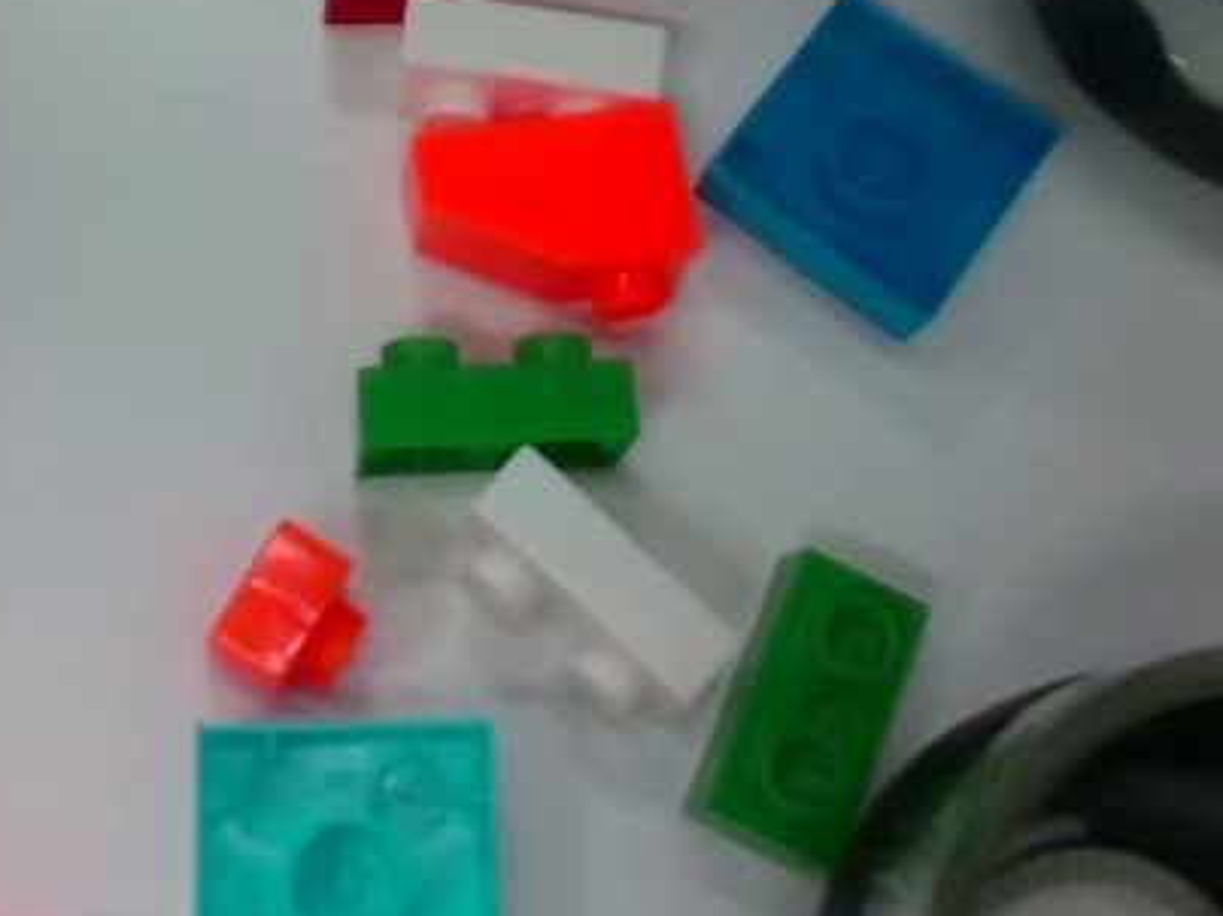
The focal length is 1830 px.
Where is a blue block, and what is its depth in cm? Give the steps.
Position in the image: (881, 156)
Opposite edges: (798, 272), (953, 55)
Apparent size = sqrt((953 - 798)**2 + (272 - 55)**2) = 267 px
Real size ~ 3.4 cm
Depth = focal length * real size / apparent size = 1830 * 3.4 / 267 = 23.3 cm
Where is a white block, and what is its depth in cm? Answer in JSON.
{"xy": [599, 580], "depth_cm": 19.9}
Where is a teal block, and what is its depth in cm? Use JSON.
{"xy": [341, 838], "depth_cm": 19.3}
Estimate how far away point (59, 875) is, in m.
0.197
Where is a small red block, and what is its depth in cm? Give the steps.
Position in the image: (286, 611)
Opposite edges: (256, 684), (337, 549)
Apparent size = sqrt((337 - 256)**2 + (684 - 549)**2) = 157 px
Real size ~ 1.6 cm
Depth = focal length * real size / apparent size = 1830 * 1.6 / 157 = 18.6 cm
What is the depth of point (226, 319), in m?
0.219
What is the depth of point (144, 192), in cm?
22.4
